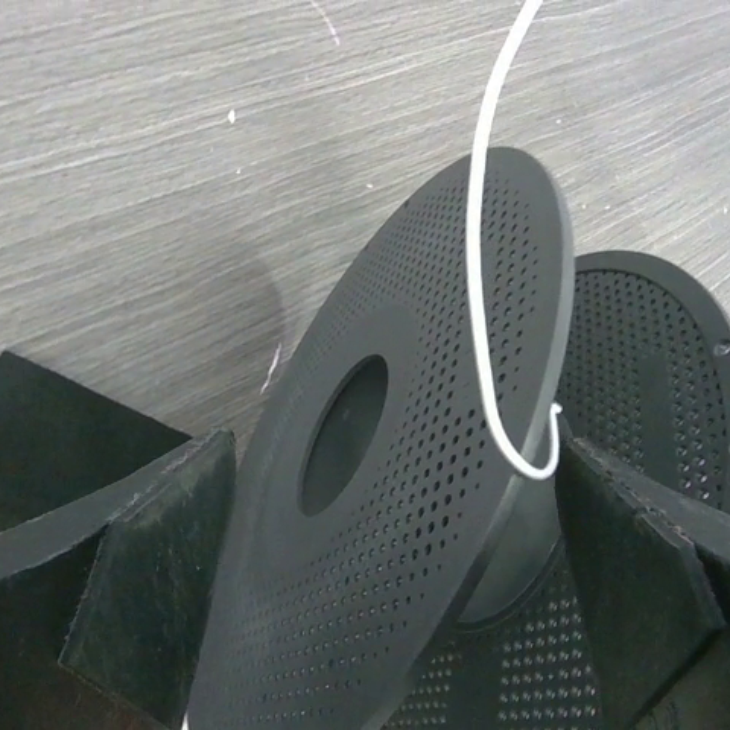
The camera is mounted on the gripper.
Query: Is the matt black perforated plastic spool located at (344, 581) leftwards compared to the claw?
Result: Yes.
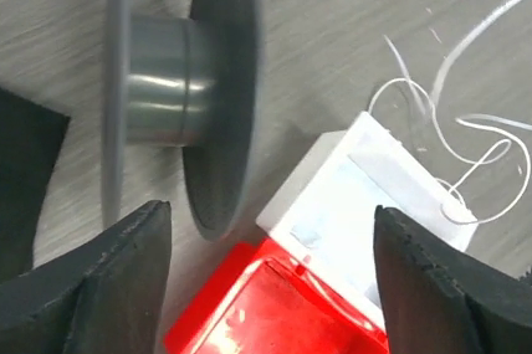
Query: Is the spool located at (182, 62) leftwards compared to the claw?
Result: Yes.
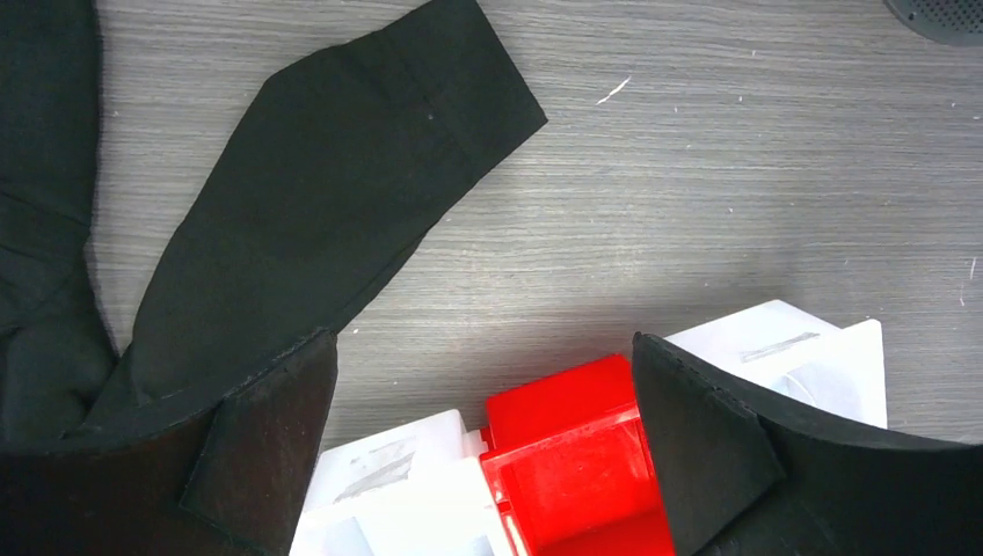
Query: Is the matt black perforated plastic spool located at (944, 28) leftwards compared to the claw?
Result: No.
